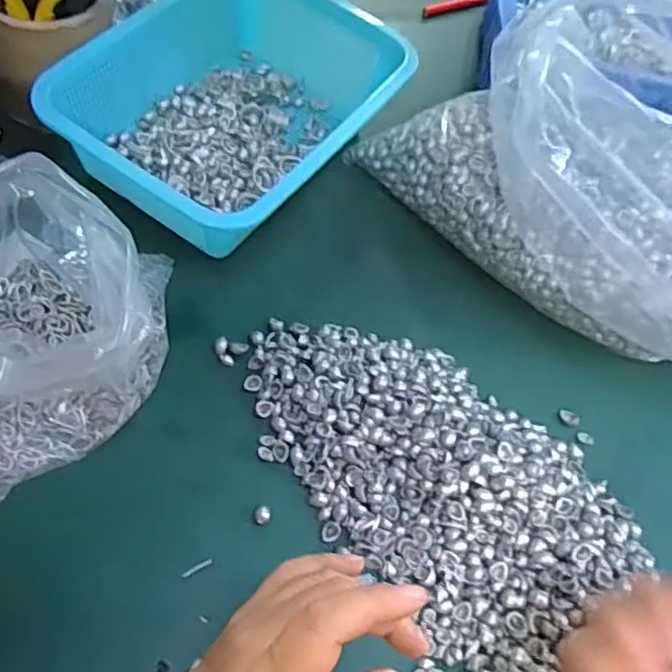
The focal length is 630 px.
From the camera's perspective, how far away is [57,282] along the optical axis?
39.1 centimetres

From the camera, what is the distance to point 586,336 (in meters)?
0.503

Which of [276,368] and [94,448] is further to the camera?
[276,368]

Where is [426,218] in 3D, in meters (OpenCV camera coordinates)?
(0.068, -0.092, 0.527)

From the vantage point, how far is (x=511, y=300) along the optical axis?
516 mm

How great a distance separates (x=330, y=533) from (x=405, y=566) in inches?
1.92

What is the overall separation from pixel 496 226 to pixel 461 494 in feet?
0.657

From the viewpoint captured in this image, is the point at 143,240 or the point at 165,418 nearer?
the point at 165,418

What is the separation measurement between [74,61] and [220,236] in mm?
165

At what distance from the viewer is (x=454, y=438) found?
411 mm

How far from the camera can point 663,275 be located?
44.5cm

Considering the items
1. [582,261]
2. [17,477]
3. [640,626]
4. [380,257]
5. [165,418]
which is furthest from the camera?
[380,257]

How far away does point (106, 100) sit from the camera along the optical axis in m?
0.489

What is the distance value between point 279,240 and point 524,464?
0.819 feet

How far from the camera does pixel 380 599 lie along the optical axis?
0.770 feet

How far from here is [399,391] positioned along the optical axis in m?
0.431

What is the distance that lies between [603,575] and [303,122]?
0.415 m

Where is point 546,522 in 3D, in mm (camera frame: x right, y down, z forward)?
(126, 116, 395)

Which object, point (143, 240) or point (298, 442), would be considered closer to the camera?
point (298, 442)

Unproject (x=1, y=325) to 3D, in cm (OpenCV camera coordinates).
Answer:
(-20.6, -0.6, 36.5)

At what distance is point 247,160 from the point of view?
20.51 inches

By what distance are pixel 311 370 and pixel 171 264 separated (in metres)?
0.135

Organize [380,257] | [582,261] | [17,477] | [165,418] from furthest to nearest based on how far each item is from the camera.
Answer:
[380,257]
[582,261]
[165,418]
[17,477]
